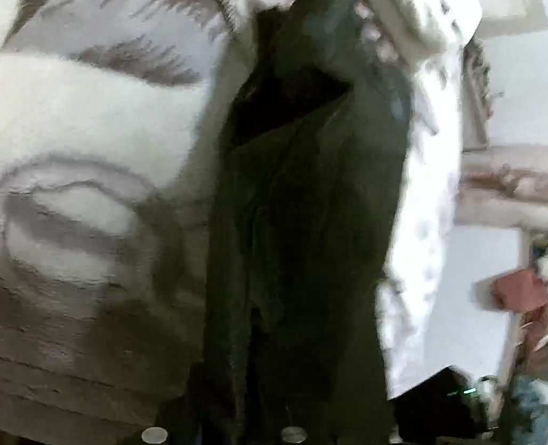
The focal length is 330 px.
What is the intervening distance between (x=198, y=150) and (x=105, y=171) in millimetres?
59

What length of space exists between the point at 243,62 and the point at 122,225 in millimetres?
143

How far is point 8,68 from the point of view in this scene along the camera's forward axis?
11.2 centimetres

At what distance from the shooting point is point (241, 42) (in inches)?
8.44

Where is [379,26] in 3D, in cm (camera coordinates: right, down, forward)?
(17.6, -31.4, 43.0)

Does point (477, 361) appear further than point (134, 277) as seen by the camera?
Yes

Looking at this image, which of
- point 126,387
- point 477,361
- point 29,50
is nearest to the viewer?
point 29,50

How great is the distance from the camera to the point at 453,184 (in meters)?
0.803

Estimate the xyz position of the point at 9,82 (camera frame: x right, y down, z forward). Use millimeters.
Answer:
(-125, -80, 113)

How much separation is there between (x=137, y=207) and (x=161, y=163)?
0.030 meters

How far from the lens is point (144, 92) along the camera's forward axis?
17.0cm

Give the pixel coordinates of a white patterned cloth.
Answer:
(426, 255)

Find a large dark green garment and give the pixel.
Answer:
(303, 202)

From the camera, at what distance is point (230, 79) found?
0.209 metres

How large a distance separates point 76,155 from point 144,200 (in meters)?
0.047

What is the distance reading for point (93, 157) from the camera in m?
0.152

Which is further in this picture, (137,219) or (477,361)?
(477,361)

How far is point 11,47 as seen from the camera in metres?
0.110

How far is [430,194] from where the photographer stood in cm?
60.8
